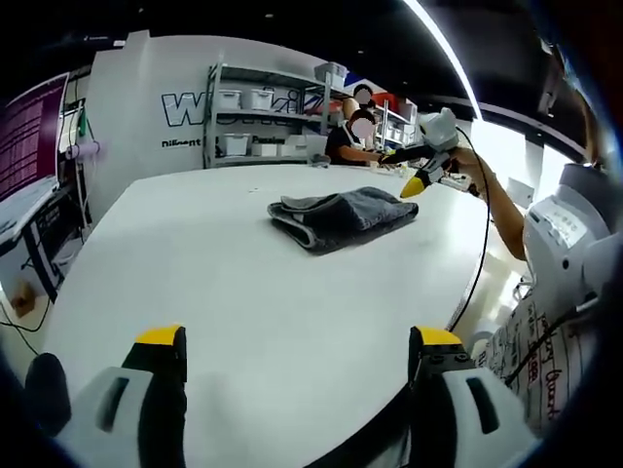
Taking 100 mm as the threshold, is the white bench at (195, 283) beyond it from the camera? Format: JSON
Answer: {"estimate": true}
Does the gap between the lens and the surface at (280, 335) exceed 400 mm? Format: JSON
Answer: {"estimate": false}
How far back from the lens is the surface at (376, 343)? Measure in mm. Format: JSON
Answer: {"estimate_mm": 163}
how far away is the surface at (448, 228) from the white bench at (195, 283)
Measure in mm. Format: JSON
Answer: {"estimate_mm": 603}
